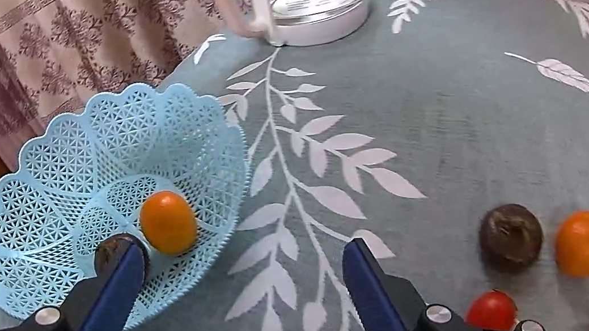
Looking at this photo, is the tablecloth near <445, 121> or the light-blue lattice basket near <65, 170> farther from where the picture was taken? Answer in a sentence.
Out of the tablecloth near <445, 121> and the light-blue lattice basket near <65, 170>, the one further from the camera is the light-blue lattice basket.

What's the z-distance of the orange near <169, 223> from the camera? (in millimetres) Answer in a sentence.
The orange near <169, 223> has a depth from the camera of 214 millimetres.

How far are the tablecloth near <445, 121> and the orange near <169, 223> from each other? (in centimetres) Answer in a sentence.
The orange near <169, 223> lies at a distance from the tablecloth near <445, 121> of about 21.9 centimetres.

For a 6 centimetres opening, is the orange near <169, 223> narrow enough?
Yes.

